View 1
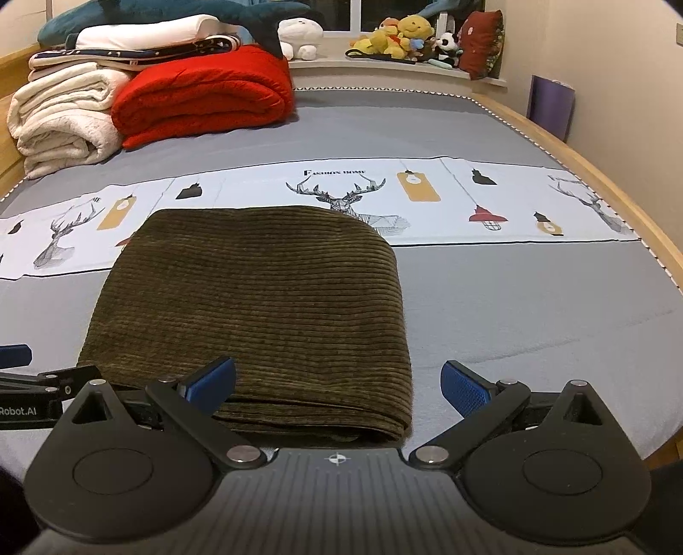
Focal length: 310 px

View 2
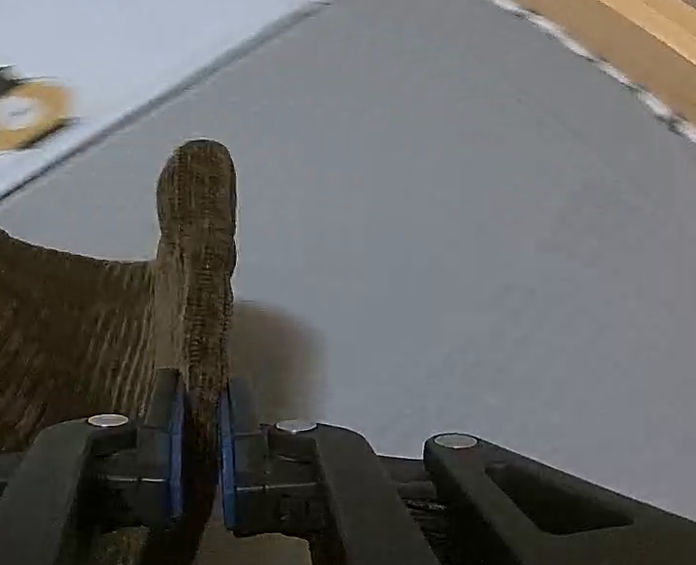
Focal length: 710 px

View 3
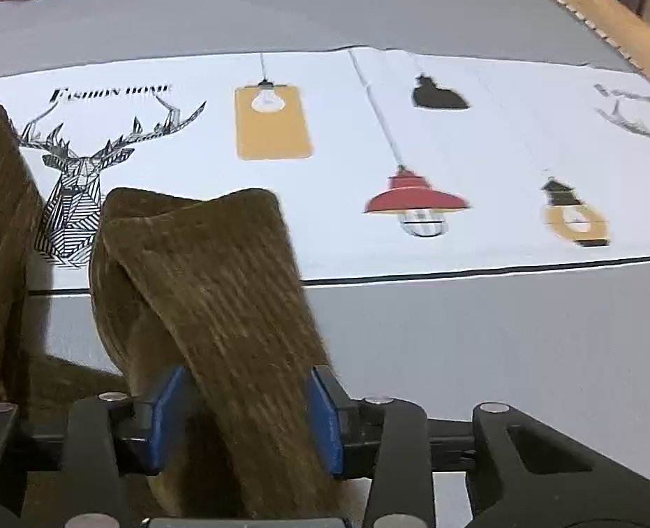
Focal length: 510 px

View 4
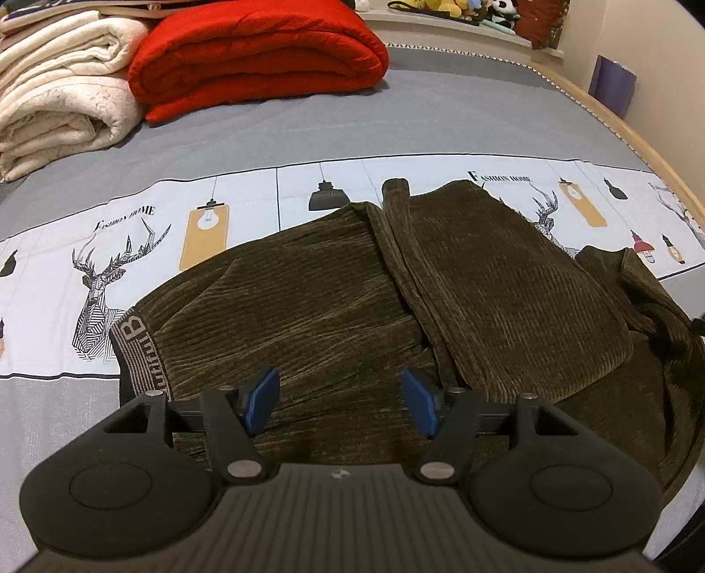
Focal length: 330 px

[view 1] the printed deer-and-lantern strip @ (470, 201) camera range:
566 mm.
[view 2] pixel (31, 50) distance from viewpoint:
370 mm.
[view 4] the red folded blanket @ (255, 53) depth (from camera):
524 mm.
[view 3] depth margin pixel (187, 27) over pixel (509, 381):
288 mm.
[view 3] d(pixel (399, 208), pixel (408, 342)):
114 mm.
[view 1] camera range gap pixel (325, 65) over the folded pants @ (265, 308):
852 mm.
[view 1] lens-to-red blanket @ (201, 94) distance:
753 mm.
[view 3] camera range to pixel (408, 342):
298 mm.
